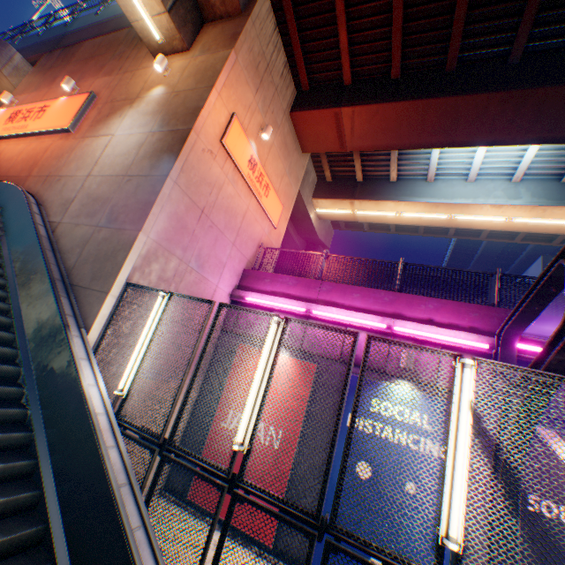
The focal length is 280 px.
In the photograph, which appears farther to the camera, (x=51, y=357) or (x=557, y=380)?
(x=51, y=357)

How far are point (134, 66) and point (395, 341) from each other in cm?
1217

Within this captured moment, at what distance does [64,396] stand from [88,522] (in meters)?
1.81

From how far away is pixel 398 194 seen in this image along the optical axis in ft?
48.2

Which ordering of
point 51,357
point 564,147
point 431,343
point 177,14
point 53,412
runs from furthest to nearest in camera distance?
point 564,147
point 177,14
point 431,343
point 51,357
point 53,412

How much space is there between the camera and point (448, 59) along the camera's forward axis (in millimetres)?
9383

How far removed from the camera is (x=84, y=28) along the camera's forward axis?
13.6 meters

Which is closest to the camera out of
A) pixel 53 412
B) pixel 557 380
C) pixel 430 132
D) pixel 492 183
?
pixel 557 380

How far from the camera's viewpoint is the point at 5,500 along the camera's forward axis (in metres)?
3.47

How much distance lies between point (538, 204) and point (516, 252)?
124ft

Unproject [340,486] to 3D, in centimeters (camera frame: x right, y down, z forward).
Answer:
(70, 248, 342)

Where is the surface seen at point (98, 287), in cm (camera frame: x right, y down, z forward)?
(-387, 10, 594)

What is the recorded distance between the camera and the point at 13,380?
4809 mm

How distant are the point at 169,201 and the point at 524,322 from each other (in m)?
7.91

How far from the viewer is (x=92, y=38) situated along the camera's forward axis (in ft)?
41.7

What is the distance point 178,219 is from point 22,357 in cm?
411

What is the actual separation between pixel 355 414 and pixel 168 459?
2879 mm

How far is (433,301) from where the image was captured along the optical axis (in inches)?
304

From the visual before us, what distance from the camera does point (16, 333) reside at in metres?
5.31

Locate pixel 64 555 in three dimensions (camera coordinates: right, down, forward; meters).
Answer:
(-2.66, 3.32, 3.43)

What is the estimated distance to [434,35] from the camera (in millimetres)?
9266

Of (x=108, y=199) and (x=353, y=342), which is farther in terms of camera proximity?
(x=108, y=199)

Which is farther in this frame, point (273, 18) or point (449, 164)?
point (449, 164)
